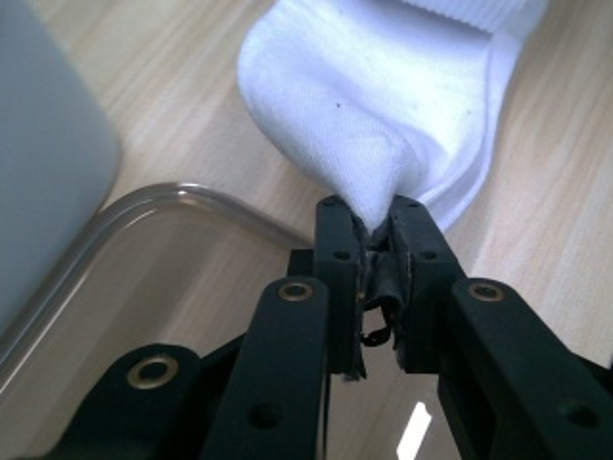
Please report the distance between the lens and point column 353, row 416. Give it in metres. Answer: 0.135 metres
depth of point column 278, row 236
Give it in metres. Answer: 0.153 metres
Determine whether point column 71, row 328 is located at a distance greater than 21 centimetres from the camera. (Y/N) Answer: N
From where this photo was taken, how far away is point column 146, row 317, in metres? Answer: 0.145 metres
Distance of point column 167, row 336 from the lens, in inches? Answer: 5.6 inches
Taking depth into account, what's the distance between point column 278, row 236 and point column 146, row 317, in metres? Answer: 0.052 metres
